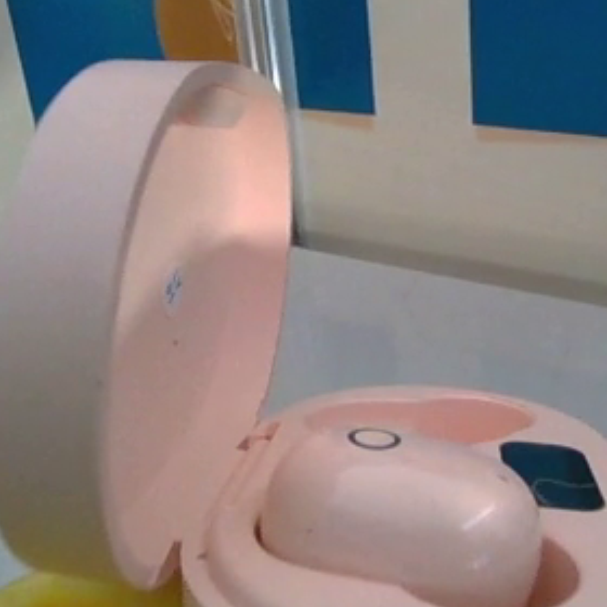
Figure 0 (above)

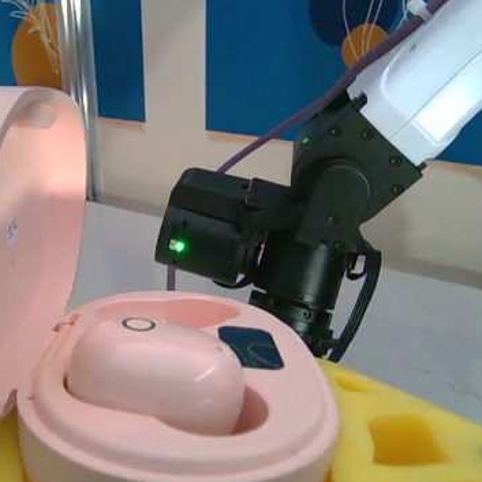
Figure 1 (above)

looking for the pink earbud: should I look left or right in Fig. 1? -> left
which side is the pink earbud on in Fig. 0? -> right
